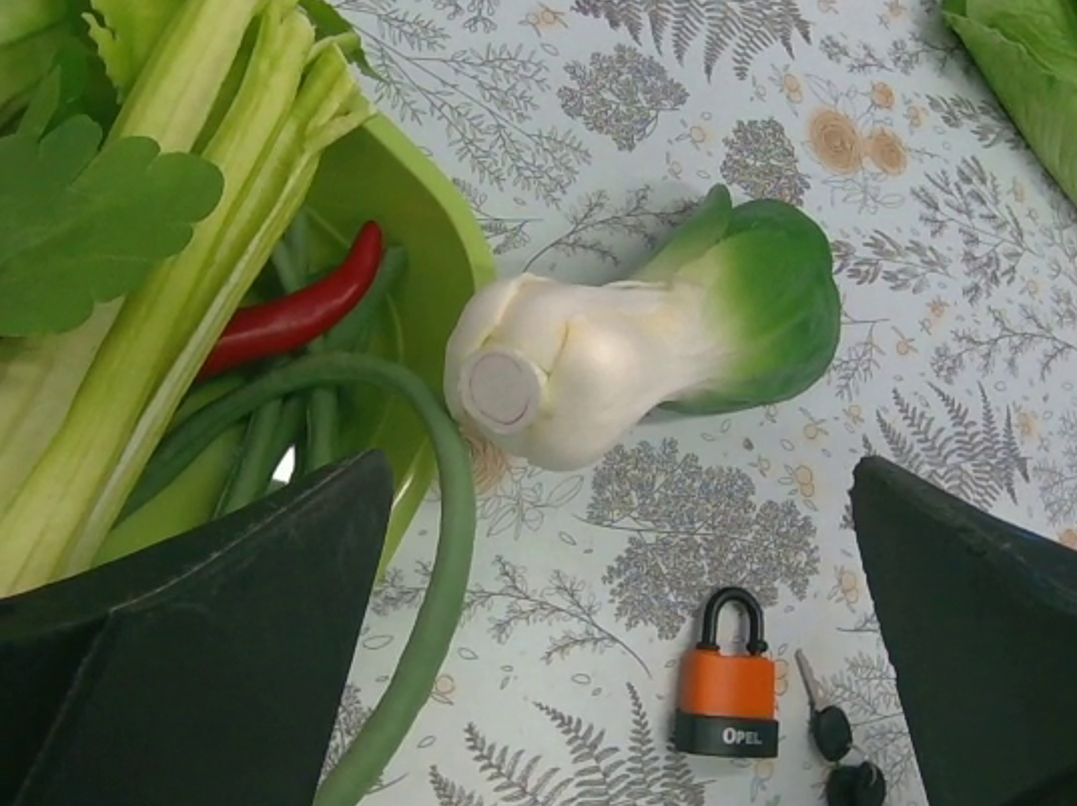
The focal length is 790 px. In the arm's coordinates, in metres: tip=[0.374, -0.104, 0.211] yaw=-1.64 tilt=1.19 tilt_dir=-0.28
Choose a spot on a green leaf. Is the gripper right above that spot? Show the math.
Green leaf: at (91, 217)
Where the gripper would land: (483, 507)
Offset right in the picture: about -0.102 m
Offset up in the picture: about 0.063 m
Picture right, in the arm's axes = (cos(yaw), sin(yaw)) = (cos(-1.64), sin(-1.64)) = (-0.069, -0.998)
Picture up, in the arm's axes = (-sin(yaw), cos(yaw)) = (0.998, -0.069)
Move = offset right * picture right + offset up * picture up = -0.102 * (-0.069, -0.998) + 0.063 * (0.998, -0.069) = (0.070, 0.097) m
Goal = tip + move = (0.374, -0.104) + (0.070, 0.097) = (0.444, -0.007) m
Distance to move = sqrt(0.070^2 + 0.097^2) = 0.120 m
Lined up (within 0.02 m)? 0.120 >= 0.02, so no
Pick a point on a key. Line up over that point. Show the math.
Key: at (831, 728)
Where the gripper would land: (483, 507)
Offset right in the picture: about 0.213 m
Offset up in the picture: about -0.088 m
Picture right, in the arm's axes = (cos(yaw), sin(yaw)) = (cos(-1.64), sin(-1.64)) = (-0.069, -0.998)
Picture up, in the arm's axes = (-sin(yaw), cos(yaw)) = (0.998, -0.069)
Move = offset right * picture right + offset up * picture up = 0.213 * (-0.069, -0.998) + (-0.088) * (0.998, -0.069) = (-0.103, -0.207) m
Goal = tip + move = (0.374, -0.104) + (-0.103, -0.207) = (0.271, -0.311) m
Distance to move = sqrt((-0.103)^2 + (-0.207)^2) = 0.231 m
Lined up before the move (within 0.02 m)? 0.231 >= 0.02, so no
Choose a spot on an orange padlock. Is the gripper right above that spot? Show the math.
Orange padlock: at (725, 690)
Where the gripper would land: (483, 507)
Offset right in the picture: about 0.141 m
Offset up in the picture: about -0.064 m
Picture right, in the arm's axes = (cos(yaw), sin(yaw)) = (cos(-1.64), sin(-1.64)) = (-0.069, -0.998)
Picture up, in the arm's axes = (-sin(yaw), cos(yaw)) = (0.998, -0.069)
Move = offset right * picture right + offset up * picture up = 0.141 * (-0.069, -0.998) + (-0.064) * (0.998, -0.069) = (-0.074, -0.136) m
Goal = tip + move = (0.374, -0.104) + (-0.074, -0.136) = (0.300, -0.240) m
Distance to move = sqrt((-0.074)^2 + (-0.136)^2) = 0.155 m
Lined up (within 0.02 m)? 0.155 >= 0.02, so no
